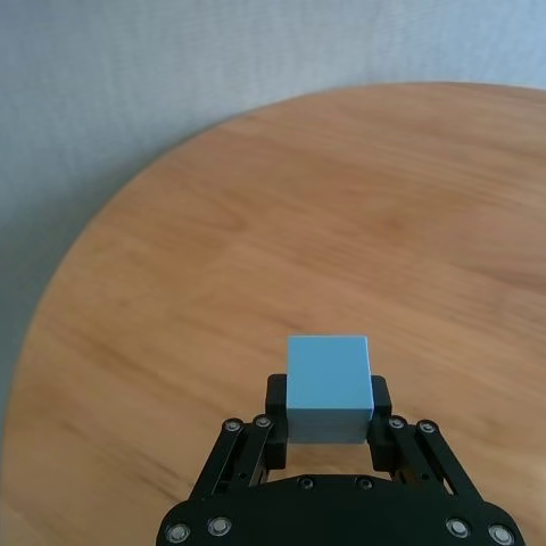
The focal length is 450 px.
Query: is the block thinner than 0.01 metres across
Return a boolean.
Result: false
